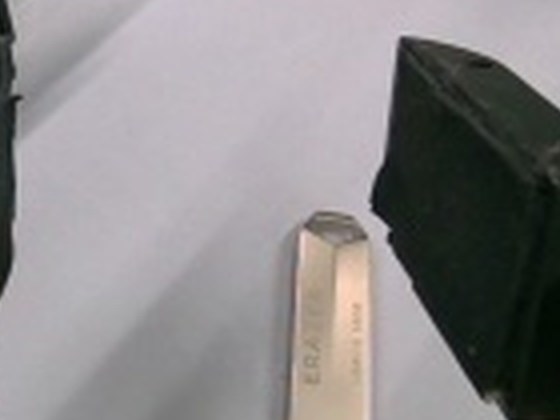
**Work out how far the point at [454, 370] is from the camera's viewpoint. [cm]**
The camera is 14.8 cm from the point at [454, 370].

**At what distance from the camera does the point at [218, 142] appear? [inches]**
Estimated at 6.2 in.

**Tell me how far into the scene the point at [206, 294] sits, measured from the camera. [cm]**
Close to 14.4 cm.

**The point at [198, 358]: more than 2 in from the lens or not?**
yes

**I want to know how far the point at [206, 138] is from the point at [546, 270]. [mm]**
I'd say 89 mm.

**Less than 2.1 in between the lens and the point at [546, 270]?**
no

